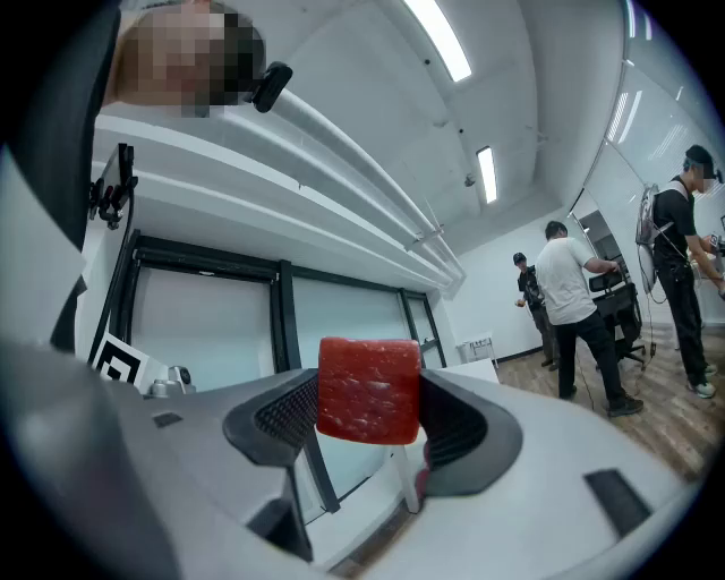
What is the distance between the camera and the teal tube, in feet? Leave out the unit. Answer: Teal tube not visible
